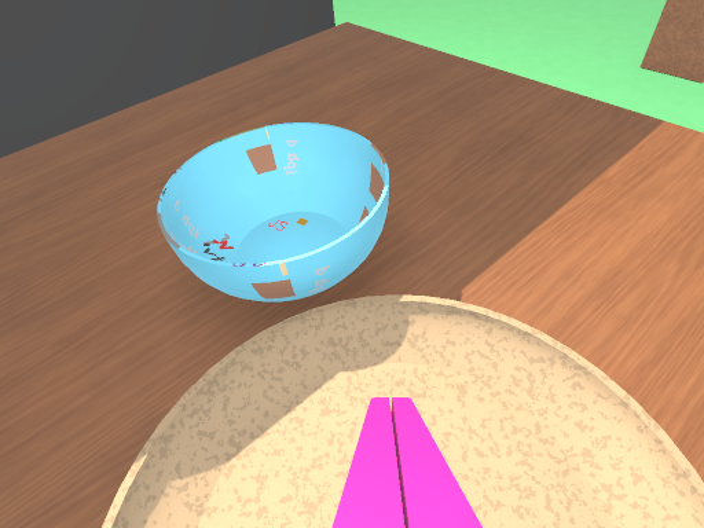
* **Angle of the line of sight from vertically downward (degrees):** 43
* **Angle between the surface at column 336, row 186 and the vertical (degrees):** 35
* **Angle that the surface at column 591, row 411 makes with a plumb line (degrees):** 52
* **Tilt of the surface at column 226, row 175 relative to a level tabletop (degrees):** 76
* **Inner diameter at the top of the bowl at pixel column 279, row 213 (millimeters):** 122
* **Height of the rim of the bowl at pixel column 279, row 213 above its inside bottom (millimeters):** 53
